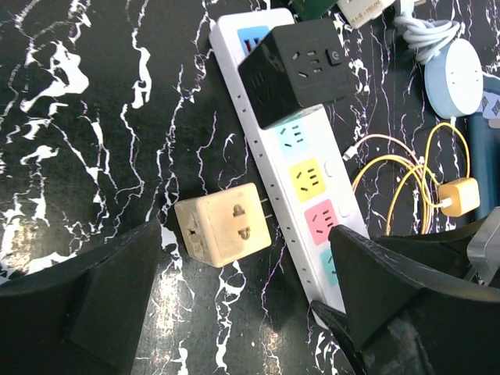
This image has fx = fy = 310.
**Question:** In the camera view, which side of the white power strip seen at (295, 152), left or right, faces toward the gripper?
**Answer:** Left.

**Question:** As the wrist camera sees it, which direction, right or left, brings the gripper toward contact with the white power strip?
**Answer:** Right.

